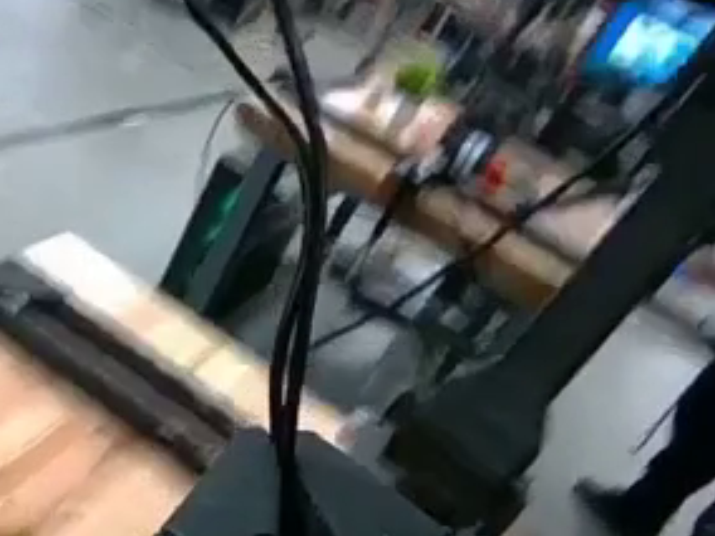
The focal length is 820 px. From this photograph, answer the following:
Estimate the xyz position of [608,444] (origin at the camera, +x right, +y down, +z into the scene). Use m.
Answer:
(0.847, 0.616, 2.983)

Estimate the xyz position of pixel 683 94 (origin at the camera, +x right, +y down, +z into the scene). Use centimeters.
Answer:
(18.6, -10.0, 53.2)

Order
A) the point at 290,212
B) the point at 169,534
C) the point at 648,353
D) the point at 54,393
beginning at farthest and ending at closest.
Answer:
the point at 648,353, the point at 290,212, the point at 54,393, the point at 169,534

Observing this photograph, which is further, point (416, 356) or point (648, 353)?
point (648, 353)

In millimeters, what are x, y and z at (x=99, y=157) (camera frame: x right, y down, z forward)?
(-1053, -457, 3248)

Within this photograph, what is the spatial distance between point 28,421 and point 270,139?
120.1 centimetres

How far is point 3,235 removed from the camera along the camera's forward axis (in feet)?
7.811

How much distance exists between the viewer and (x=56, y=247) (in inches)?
29.17

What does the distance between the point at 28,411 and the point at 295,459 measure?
1.672 feet

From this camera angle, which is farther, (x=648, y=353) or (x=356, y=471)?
(x=648, y=353)

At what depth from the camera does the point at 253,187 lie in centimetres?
175.6

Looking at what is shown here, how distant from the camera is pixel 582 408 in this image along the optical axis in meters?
3.128

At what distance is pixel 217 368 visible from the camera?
70.4 centimetres

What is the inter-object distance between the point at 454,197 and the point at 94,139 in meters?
2.181

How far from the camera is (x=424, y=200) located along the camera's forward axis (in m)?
1.620

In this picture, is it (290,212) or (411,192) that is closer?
(411,192)

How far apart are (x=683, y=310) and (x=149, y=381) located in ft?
4.731

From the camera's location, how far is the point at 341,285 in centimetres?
294.6

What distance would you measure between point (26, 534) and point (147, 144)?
11.618ft

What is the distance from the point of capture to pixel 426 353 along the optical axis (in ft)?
8.793

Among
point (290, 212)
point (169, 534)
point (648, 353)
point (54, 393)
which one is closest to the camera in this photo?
point (169, 534)

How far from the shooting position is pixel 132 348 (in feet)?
2.095

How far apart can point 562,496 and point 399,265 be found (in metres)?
1.011
